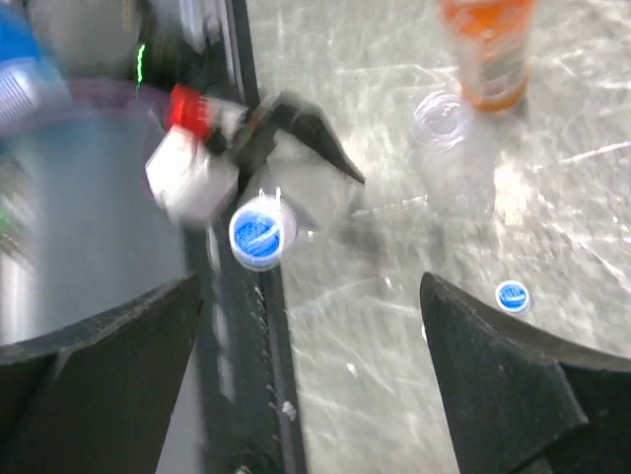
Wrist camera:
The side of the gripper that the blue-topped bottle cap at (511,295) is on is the right.
